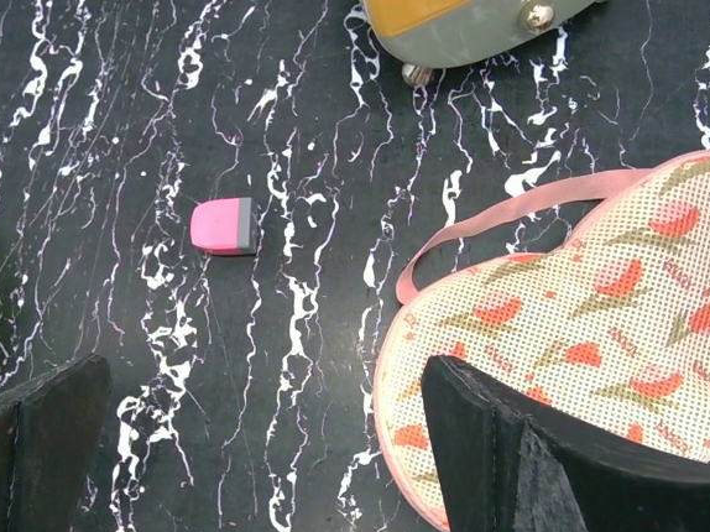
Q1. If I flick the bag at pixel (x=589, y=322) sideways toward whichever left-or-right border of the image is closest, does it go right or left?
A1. right

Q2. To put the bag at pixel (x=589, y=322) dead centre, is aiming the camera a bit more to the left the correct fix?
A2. no

